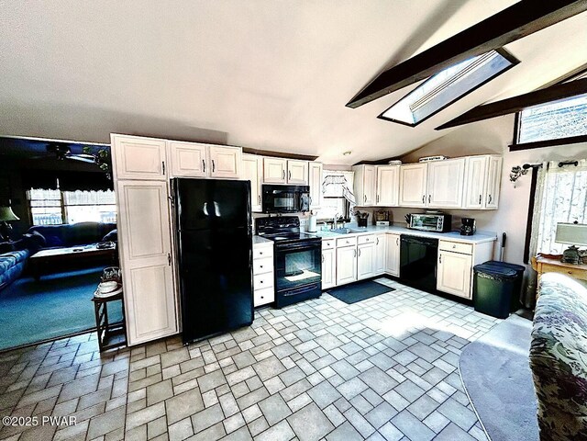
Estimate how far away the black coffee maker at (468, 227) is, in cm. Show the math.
Opposite edges: (467, 217), (467, 235)
Real span ≈ 29.1 cm
Apparent span = 235 - 217 = 18 px
Focal length ≈ 240 px
Depth = focal length · real span / apparent span = 240 · 29.1 / 18 = 388.0 cm
